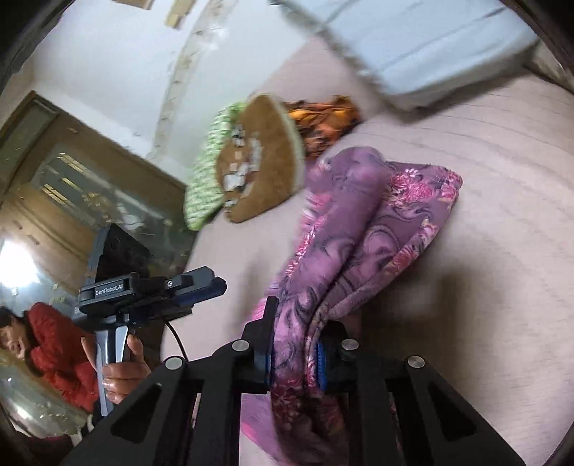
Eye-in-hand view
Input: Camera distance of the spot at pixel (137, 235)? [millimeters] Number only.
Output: 1152
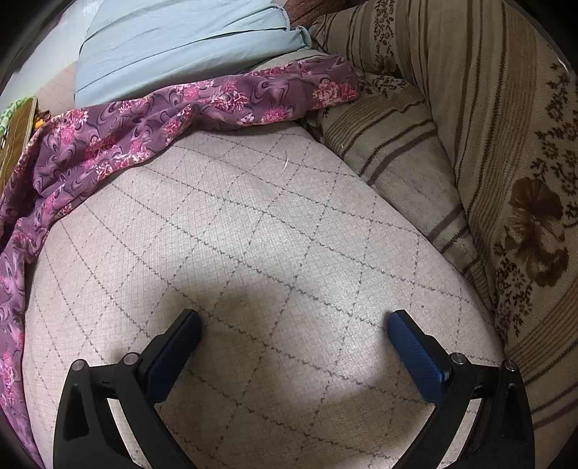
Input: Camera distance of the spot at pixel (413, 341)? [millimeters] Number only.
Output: 76
